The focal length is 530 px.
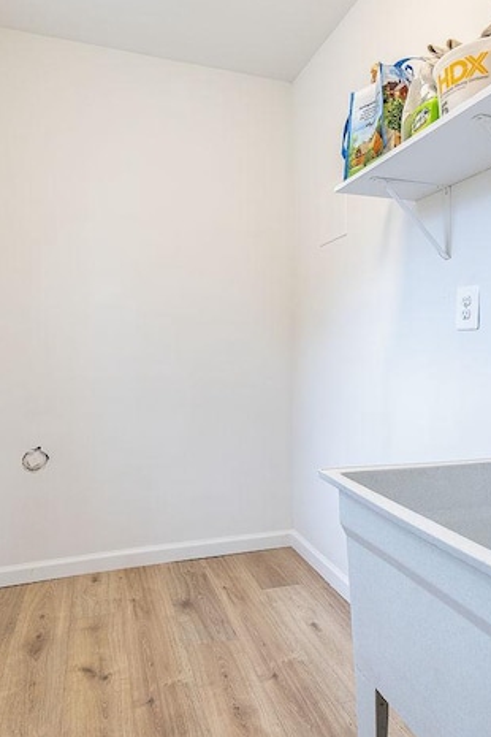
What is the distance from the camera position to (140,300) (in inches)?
102

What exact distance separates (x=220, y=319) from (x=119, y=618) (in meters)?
1.46

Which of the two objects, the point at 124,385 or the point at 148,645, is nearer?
the point at 148,645

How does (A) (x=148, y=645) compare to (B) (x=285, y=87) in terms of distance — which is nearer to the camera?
(A) (x=148, y=645)

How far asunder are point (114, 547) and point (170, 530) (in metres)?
0.28

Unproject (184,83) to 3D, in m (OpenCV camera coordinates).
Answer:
(-0.31, -1.43, 2.66)

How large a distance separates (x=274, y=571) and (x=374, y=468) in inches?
68.0

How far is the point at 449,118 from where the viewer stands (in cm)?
118

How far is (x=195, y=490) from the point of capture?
107 inches

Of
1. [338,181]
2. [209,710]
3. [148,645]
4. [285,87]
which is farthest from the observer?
[285,87]

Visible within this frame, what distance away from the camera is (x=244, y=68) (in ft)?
8.93

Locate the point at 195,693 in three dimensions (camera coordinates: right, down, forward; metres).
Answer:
(-0.16, 1.01, 1.62)

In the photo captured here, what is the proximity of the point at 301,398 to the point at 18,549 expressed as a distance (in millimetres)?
1546

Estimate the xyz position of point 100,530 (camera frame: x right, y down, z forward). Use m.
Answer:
(-0.71, 0.79, 2.55)

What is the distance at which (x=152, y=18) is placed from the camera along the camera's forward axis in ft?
7.55

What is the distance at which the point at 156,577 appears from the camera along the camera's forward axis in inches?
97.1

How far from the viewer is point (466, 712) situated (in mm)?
683

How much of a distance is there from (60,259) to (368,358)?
1.48 meters

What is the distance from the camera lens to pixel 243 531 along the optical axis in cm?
280

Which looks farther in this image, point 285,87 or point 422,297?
point 285,87

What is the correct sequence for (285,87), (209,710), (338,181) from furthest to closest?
(285,87) → (338,181) → (209,710)

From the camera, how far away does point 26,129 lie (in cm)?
241

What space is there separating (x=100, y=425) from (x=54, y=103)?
1524mm
